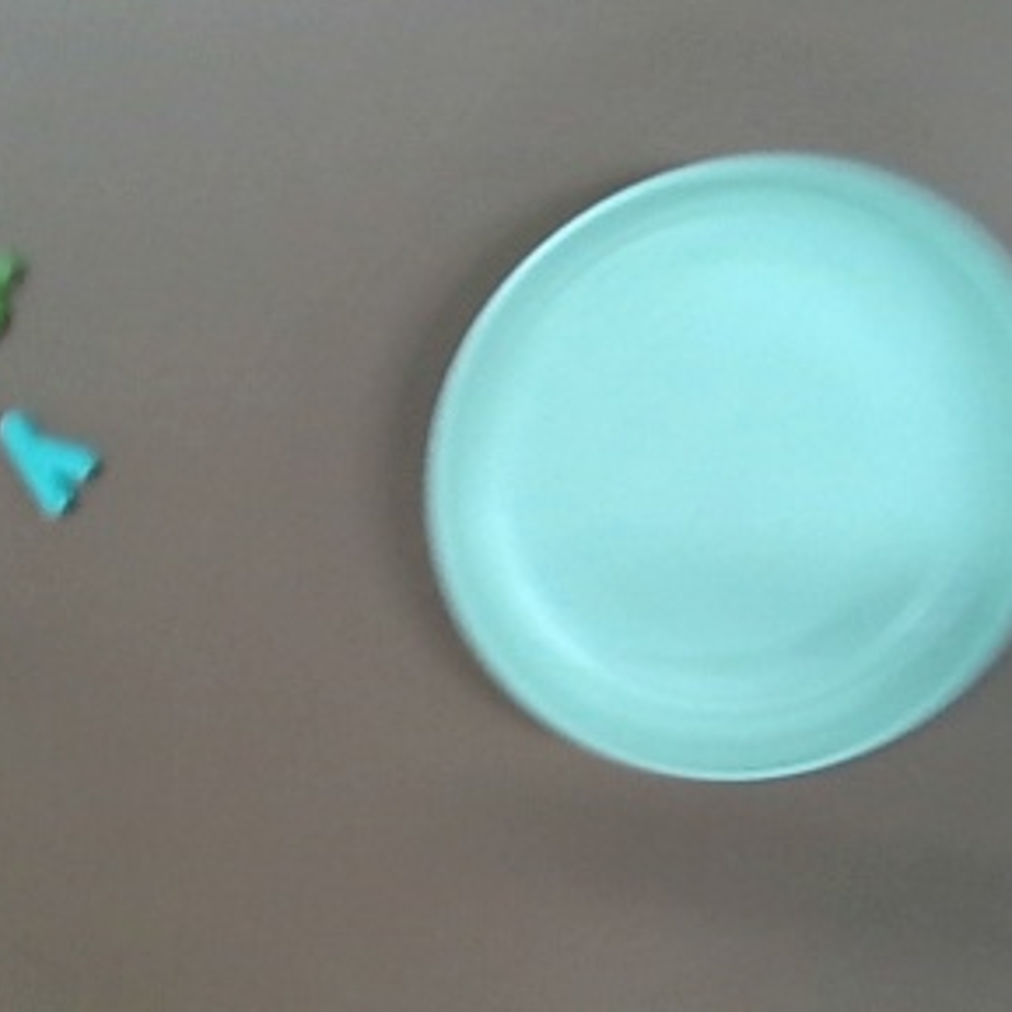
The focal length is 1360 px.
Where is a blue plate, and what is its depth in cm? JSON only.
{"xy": [751, 446], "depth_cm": 43.9}
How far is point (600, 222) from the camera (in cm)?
40.1
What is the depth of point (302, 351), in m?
0.44
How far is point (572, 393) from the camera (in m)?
0.43
